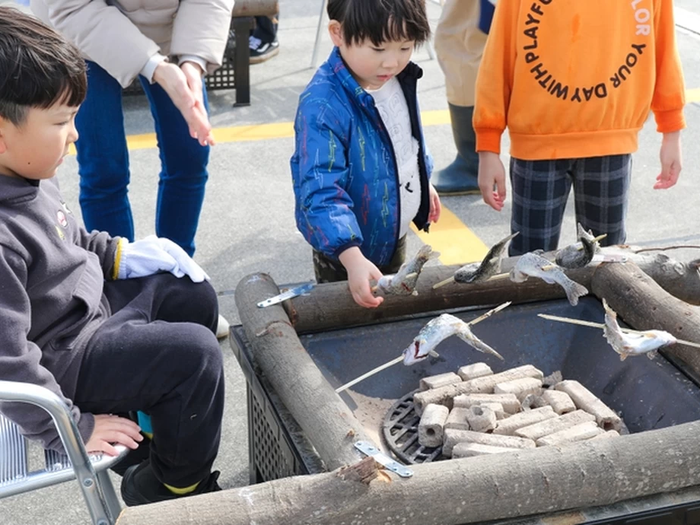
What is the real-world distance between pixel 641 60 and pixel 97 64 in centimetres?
169

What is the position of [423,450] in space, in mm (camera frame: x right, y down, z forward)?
(181, 464, 2404)

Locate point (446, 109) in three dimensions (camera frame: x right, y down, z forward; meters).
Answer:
(0.59, -0.93, 5.97)

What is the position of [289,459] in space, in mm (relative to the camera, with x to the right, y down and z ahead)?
(-138, 450, 2228)

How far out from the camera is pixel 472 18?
4599 mm

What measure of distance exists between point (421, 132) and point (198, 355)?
3.45ft

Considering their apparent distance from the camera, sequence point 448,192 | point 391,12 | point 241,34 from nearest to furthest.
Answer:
1. point 391,12
2. point 448,192
3. point 241,34

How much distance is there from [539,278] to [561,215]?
50 centimetres

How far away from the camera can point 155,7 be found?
3.10 meters

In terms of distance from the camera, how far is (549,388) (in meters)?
2.61

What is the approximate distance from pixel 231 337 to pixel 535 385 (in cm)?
81

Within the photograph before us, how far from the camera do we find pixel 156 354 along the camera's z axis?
7.01 feet

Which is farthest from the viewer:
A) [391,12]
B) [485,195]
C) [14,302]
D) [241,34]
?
[241,34]

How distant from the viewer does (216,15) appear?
310 cm

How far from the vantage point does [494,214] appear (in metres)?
4.69

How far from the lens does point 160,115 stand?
322cm

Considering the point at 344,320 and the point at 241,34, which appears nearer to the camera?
the point at 344,320

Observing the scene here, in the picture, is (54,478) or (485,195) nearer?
(54,478)

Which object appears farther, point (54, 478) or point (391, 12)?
point (391, 12)

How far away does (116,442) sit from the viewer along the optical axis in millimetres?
2071

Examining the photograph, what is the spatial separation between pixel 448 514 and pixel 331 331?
0.85 metres

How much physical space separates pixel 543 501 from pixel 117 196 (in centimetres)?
198

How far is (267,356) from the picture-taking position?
233 cm
